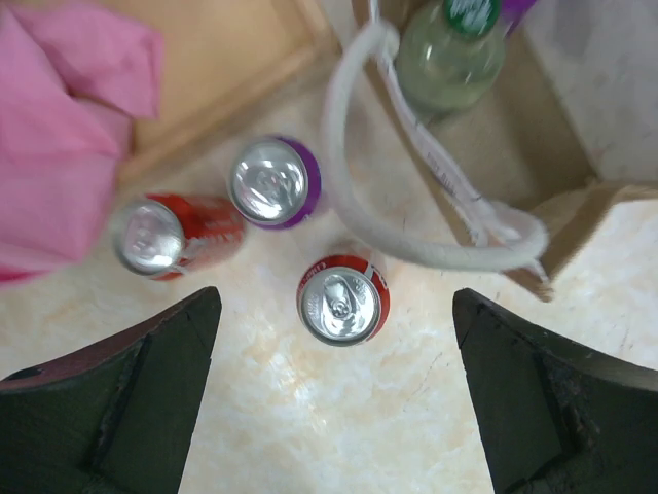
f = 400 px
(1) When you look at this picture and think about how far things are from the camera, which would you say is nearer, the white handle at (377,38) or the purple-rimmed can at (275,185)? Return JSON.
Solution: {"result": "white handle"}
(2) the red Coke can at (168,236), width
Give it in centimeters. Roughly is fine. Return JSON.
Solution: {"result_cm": 6}
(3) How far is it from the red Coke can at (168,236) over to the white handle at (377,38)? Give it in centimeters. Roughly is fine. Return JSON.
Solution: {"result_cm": 18}
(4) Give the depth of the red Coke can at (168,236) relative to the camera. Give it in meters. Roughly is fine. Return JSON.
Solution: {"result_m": 0.28}
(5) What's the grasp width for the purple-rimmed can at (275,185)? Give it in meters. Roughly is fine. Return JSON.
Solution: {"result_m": 0.06}
